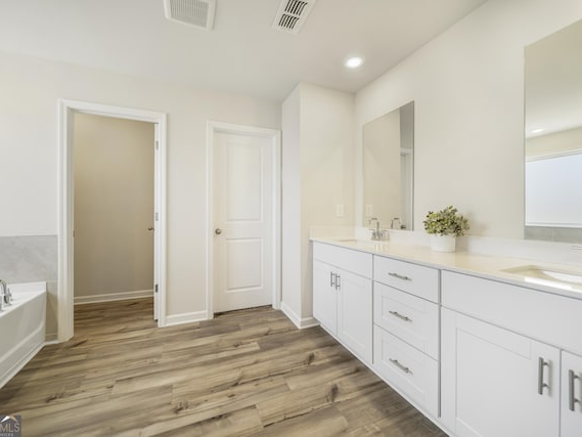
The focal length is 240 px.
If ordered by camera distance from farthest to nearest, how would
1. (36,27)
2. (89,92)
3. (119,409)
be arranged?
(89,92), (36,27), (119,409)

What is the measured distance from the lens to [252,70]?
7.21ft

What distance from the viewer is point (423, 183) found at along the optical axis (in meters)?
1.93

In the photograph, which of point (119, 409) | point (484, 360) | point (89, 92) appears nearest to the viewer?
point (484, 360)

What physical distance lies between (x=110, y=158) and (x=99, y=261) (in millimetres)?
1330

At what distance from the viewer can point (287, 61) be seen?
208 cm

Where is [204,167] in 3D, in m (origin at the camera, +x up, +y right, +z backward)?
(0.55, -0.94, -2.50)

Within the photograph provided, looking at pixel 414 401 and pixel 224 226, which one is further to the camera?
pixel 224 226

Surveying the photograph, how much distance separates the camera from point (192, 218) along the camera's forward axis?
8.09ft

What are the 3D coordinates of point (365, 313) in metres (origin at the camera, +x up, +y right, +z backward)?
(-0.69, 0.53, -1.72)

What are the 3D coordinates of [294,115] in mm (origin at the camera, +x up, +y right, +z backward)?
(1098, 26, -2509)

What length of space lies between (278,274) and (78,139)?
2.96m

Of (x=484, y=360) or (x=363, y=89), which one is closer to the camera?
(x=484, y=360)

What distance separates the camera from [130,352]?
1.90m

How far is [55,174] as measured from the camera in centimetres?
198

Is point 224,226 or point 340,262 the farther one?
point 224,226

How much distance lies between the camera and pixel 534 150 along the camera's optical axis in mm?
1337

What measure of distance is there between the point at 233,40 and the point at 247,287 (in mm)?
2418

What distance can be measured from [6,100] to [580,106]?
384 centimetres

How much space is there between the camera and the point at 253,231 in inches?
111

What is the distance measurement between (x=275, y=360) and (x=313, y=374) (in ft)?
1.02

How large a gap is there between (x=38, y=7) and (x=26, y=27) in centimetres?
30

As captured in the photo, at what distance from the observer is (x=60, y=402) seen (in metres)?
1.37
